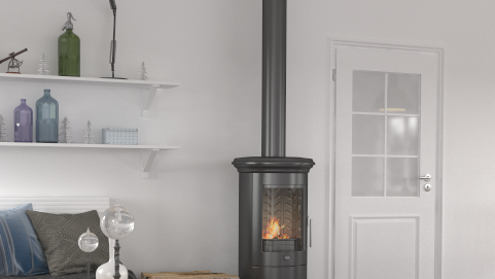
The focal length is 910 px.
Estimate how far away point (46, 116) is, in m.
5.583
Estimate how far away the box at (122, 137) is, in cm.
588.7
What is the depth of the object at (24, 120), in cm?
559.8
